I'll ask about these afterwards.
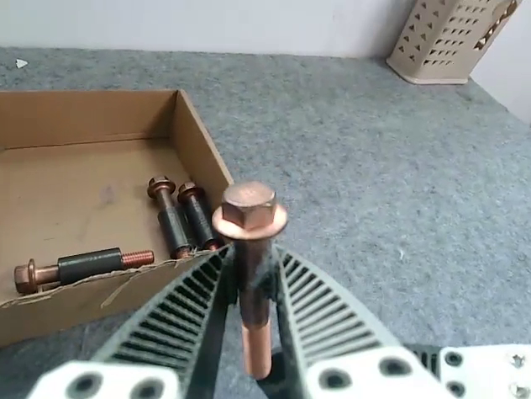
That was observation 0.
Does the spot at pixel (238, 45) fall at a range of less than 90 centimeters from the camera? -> Yes
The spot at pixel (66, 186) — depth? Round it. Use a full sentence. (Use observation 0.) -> The depth at the spot at pixel (66, 186) is 27 centimeters.
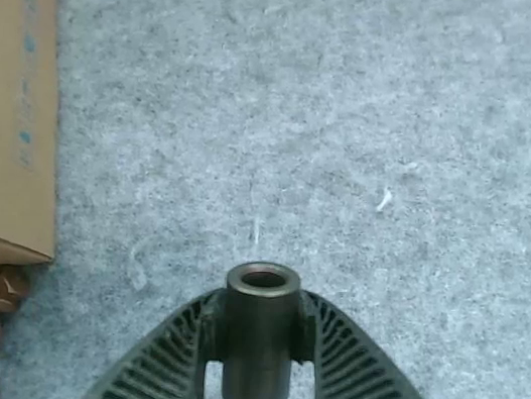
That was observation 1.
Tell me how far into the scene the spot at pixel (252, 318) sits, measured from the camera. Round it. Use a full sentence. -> Judging by eye, the spot at pixel (252, 318) is 11 centimeters from the camera.
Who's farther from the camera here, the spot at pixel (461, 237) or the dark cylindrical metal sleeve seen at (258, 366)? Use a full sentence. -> Comparing how far the spot at pixel (461, 237) and the dark cylindrical metal sleeve seen at (258, 366) are from the camera, the farther is the spot at pixel (461, 237).
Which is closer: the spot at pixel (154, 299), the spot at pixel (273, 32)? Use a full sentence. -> Of the spot at pixel (154, 299) and the spot at pixel (273, 32), the shallower in depth is the spot at pixel (154, 299).
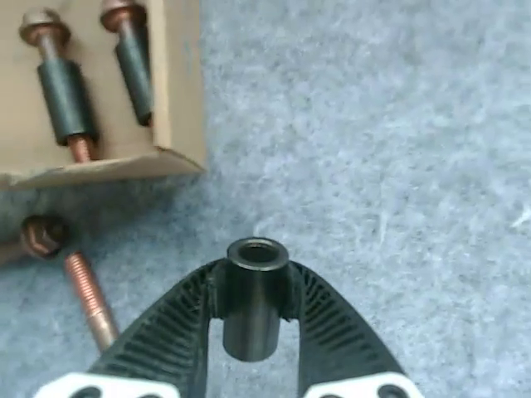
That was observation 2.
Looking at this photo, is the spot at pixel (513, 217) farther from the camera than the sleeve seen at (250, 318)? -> Yes
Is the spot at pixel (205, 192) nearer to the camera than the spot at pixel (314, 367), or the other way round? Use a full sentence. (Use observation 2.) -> Of the spot at pixel (314, 367) and the spot at pixel (205, 192), the camera is closer to the spot at pixel (314, 367).
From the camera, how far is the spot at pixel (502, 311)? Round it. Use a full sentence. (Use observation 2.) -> The spot at pixel (502, 311) sits 16 centimeters from the camera.
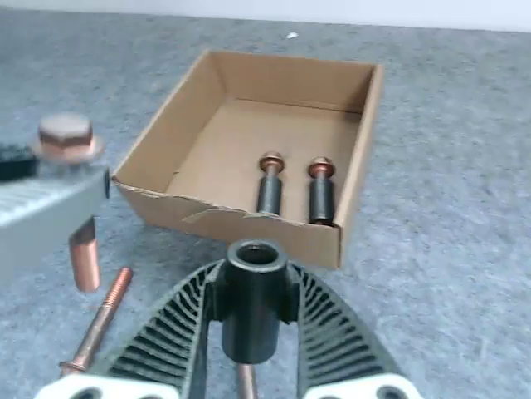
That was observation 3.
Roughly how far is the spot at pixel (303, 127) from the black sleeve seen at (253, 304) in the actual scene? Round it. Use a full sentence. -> Measured point to point, the spot at pixel (303, 127) and the black sleeve seen at (253, 304) are 24 centimeters apart.
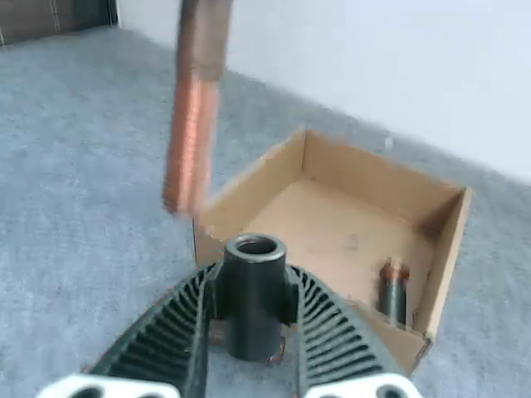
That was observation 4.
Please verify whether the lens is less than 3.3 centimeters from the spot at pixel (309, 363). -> No
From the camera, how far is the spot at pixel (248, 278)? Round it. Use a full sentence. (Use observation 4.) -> The depth of the spot at pixel (248, 278) is 10 centimeters.
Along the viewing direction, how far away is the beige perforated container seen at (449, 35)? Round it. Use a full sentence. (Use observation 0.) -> Seen from the camera, the beige perforated container seen at (449, 35) lies at a depth of 52 centimeters.
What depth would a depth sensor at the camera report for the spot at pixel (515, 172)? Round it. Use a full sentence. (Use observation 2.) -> The camera sees the spot at pixel (515, 172) at a depth of 16 centimeters.
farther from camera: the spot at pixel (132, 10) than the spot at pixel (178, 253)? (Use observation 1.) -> Yes
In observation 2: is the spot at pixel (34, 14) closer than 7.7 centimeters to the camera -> No
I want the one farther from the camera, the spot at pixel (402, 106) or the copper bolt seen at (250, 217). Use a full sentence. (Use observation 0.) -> Between the copper bolt seen at (250, 217) and the spot at pixel (402, 106), the one that lies farther from the camera is the spot at pixel (402, 106).
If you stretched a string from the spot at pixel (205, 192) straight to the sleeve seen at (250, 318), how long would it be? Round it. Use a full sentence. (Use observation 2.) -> The distance separating the spot at pixel (205, 192) and the sleeve seen at (250, 318) is roughly 8 centimeters.
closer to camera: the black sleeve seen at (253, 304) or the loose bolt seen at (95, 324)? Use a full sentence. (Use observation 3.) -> Comparing the black sleeve seen at (253, 304) with the loose bolt seen at (95, 324), the nearer to the camera is the black sleeve.
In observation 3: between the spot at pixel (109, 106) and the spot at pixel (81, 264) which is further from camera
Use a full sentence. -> Given the spot at pixel (109, 106) and the spot at pixel (81, 264), the farther one from the lens is the spot at pixel (109, 106).
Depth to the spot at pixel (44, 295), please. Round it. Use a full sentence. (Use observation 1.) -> The depth of the spot at pixel (44, 295) is 20 centimeters.
